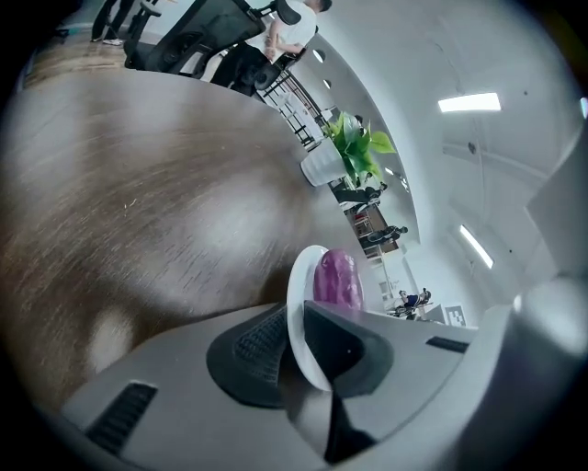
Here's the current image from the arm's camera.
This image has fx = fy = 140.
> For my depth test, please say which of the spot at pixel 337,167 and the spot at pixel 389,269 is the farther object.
spot at pixel 389,269
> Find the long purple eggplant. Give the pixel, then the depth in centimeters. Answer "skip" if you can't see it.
338,277, 13.2 cm
